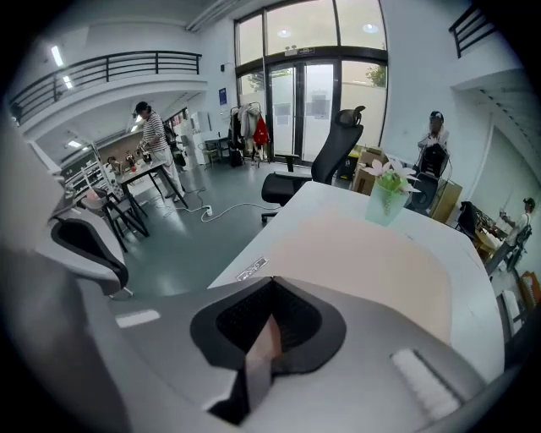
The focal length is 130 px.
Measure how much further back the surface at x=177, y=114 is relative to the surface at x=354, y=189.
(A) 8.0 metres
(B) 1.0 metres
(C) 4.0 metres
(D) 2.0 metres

(D)

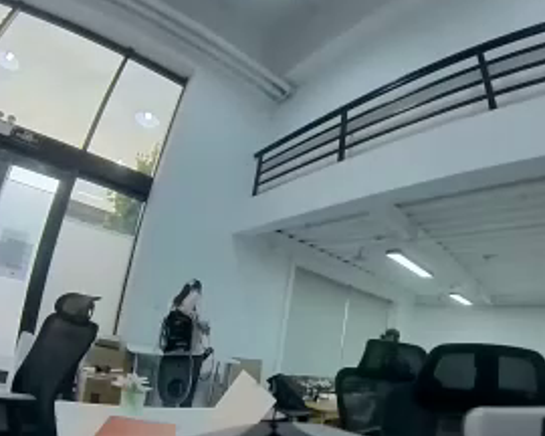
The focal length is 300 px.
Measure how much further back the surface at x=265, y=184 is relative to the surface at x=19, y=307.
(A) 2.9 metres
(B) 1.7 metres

(B)

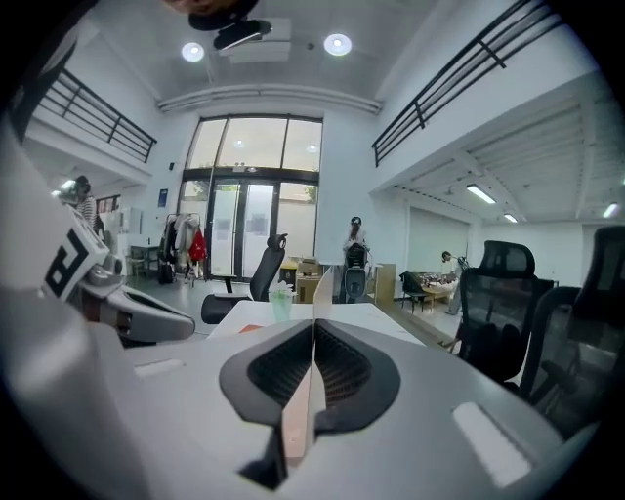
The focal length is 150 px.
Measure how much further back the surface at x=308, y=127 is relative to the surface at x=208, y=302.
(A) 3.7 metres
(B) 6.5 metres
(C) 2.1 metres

(C)

